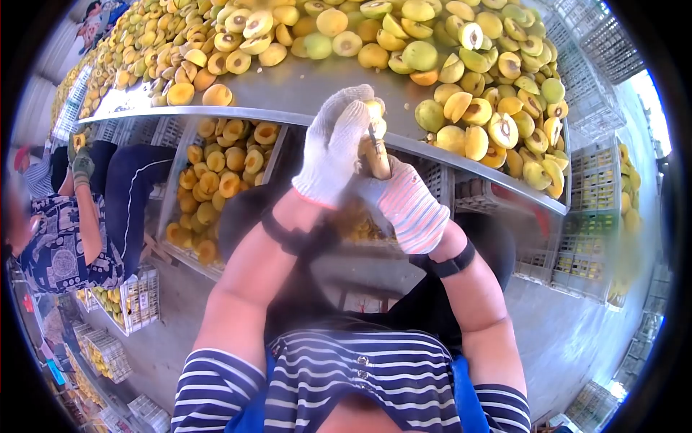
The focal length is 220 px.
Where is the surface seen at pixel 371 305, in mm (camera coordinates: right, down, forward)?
(115, 330, 750)

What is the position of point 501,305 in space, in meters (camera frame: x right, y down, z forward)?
(0.236, 0.132, 0.237)

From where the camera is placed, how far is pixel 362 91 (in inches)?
8.41

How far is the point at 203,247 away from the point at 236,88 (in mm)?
456

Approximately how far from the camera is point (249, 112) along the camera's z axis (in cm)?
34.2

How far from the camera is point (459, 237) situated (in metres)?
0.248

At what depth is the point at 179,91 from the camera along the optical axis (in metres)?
0.384

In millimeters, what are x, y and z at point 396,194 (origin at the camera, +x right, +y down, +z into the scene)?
(64, -23, 242)

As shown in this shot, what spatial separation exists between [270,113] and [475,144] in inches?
13.80

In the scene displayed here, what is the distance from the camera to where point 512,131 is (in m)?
0.290

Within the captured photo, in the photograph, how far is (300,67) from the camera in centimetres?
40.4

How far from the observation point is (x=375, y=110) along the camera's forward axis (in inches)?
8.87

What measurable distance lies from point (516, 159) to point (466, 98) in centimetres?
16.2

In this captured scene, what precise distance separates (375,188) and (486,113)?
258 millimetres

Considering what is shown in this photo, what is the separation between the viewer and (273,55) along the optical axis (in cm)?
38.1

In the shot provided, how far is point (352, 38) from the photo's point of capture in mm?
348
